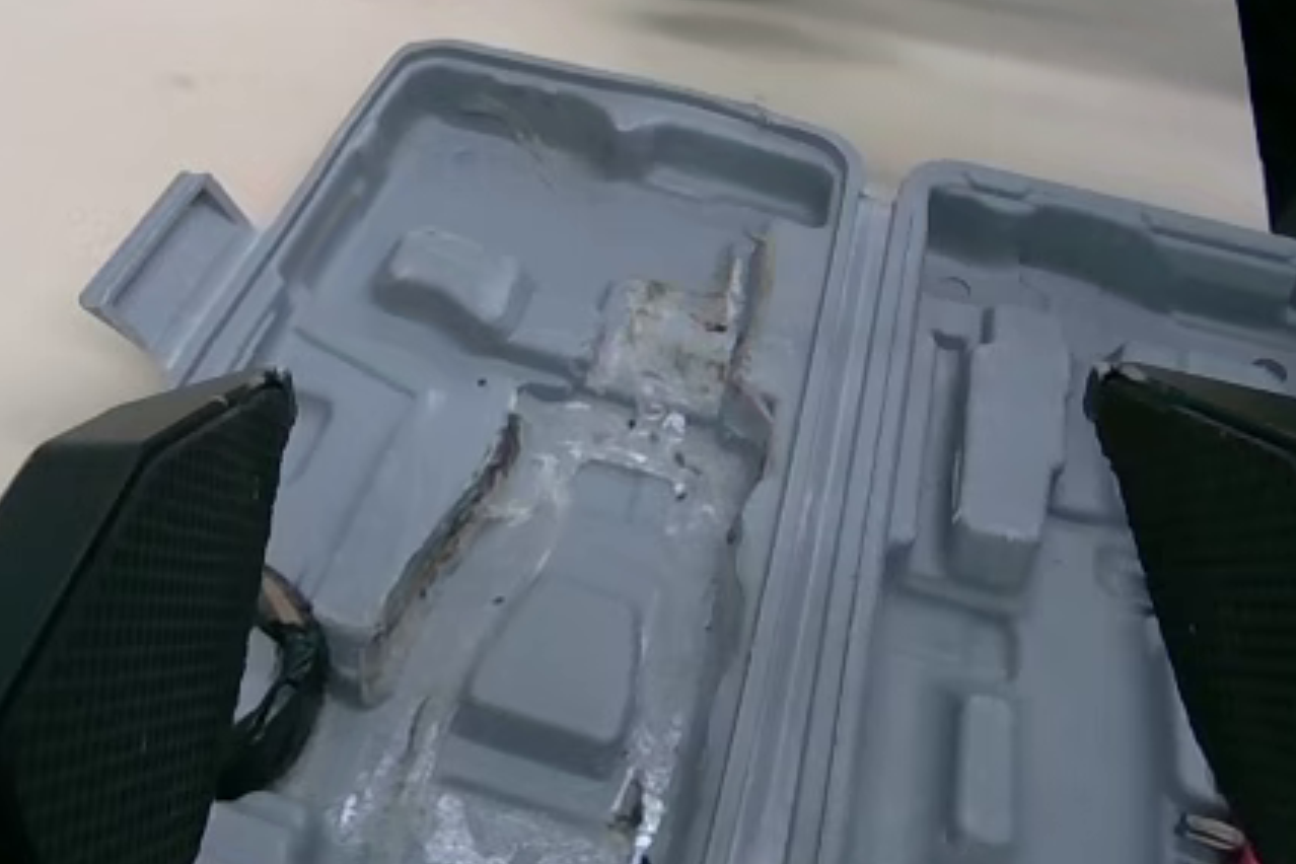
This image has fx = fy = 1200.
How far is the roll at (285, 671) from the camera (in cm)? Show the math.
Actual span ~ 3.0 cm
Endpoints: (260, 788), (302, 598)
Span in the image = sqrt((302 - 260)**2 + (788 - 598)**2) = 195 px
Depth = focal length * actual span / span in the image = 1200 * 3.0 / 195 = 18.5 cm
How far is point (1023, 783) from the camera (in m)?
0.19
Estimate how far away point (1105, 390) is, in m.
0.10
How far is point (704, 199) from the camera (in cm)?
28.7
